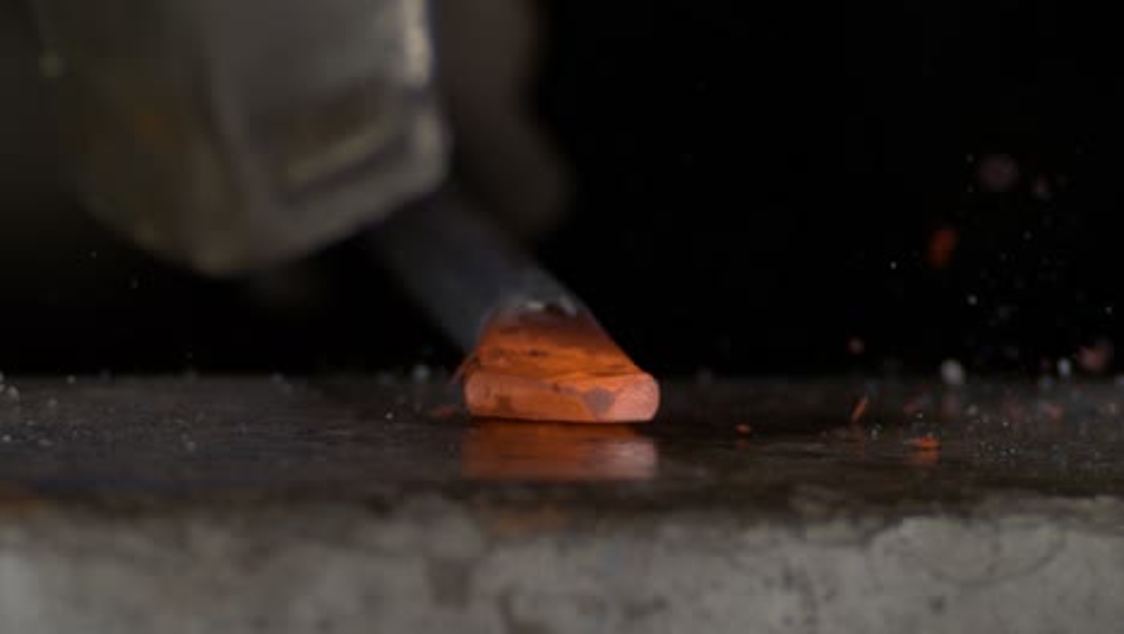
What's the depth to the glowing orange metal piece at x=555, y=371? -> 30.7cm.
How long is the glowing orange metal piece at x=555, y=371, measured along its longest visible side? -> It's 2.7cm long.
